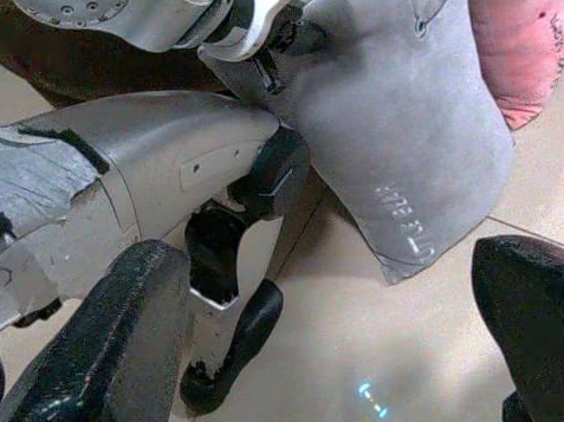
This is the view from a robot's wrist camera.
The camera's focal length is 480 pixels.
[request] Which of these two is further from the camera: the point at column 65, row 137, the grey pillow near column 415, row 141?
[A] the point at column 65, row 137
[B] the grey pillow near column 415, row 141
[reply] [B]
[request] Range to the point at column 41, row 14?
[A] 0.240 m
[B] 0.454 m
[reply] [A]
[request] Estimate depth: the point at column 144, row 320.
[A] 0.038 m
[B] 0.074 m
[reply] [B]
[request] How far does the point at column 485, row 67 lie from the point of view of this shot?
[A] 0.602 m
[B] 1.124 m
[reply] [A]
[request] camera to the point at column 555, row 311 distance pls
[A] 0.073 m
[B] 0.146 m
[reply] [A]
